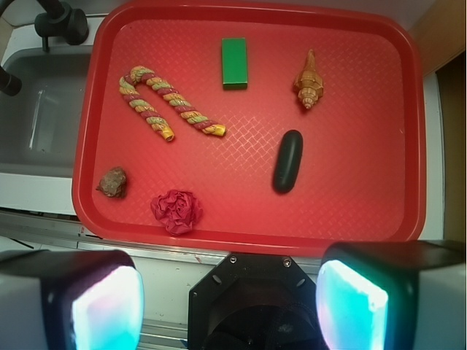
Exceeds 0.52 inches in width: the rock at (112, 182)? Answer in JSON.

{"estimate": true}

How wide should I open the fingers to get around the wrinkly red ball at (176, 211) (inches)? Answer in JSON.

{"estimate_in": 1.8}

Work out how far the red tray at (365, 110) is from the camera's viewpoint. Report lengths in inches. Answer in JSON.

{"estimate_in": 11.7}

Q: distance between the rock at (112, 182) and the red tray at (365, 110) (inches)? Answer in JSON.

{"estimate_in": 12.6}

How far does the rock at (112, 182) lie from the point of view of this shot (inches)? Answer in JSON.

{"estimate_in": 10.6}

